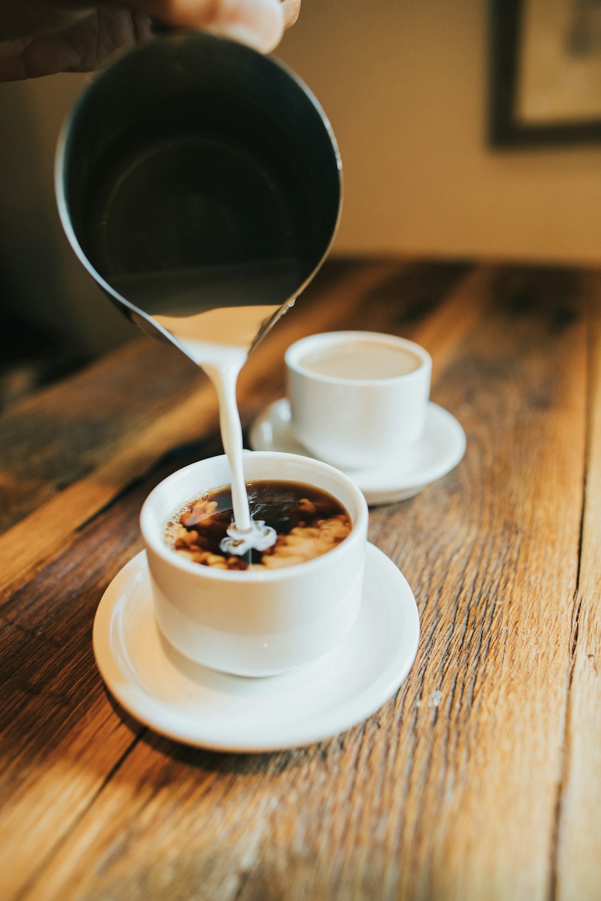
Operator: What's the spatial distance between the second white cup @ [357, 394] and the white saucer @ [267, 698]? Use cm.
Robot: About 21.3 cm apart.
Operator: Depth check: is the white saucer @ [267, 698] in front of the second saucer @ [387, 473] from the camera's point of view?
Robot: Yes.
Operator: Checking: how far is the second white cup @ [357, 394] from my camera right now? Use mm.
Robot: Around 516 mm.
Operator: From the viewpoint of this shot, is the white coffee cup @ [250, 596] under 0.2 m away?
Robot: No.
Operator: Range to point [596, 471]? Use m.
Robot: About 0.555 m from the camera.
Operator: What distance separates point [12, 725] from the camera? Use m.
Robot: Depth: 0.365 m.
